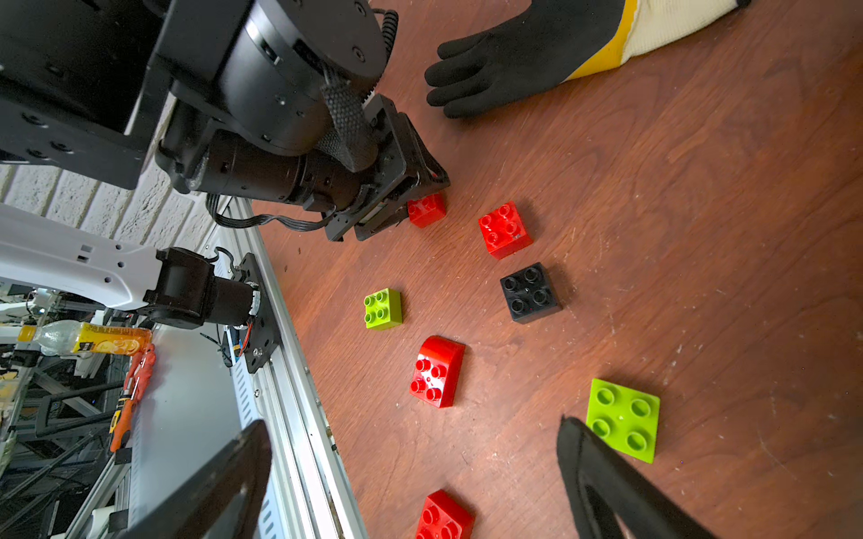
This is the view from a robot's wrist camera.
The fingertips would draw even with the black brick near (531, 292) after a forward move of 120 mm.
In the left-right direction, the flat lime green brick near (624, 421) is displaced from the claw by 111 mm right.
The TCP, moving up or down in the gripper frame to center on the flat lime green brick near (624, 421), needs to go 56 mm down.
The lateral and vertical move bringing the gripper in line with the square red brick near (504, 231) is 67 mm right and 4 mm up.
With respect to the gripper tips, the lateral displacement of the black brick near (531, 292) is 79 mm right.
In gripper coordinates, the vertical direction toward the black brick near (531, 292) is down.
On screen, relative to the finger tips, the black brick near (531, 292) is higher.
